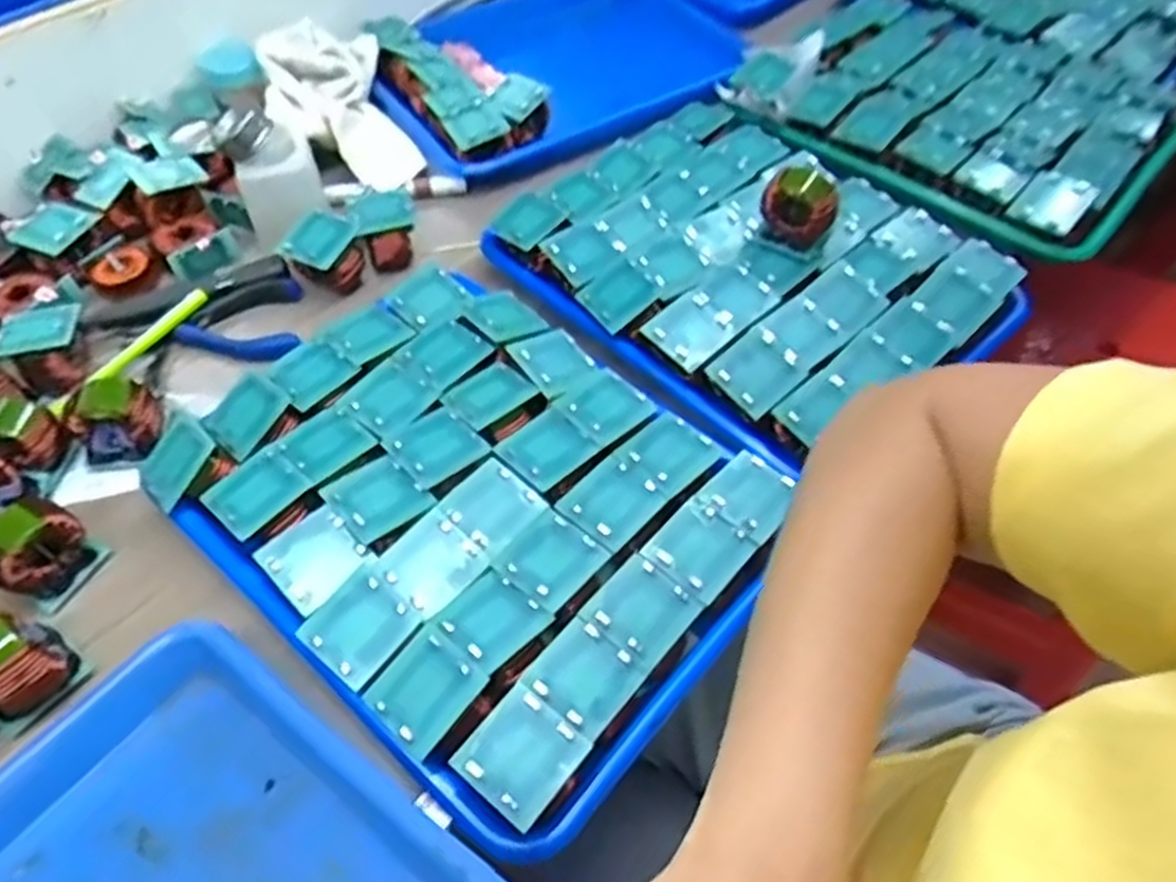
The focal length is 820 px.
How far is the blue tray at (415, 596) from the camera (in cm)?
46.4
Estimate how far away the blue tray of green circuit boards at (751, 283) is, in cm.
57.3
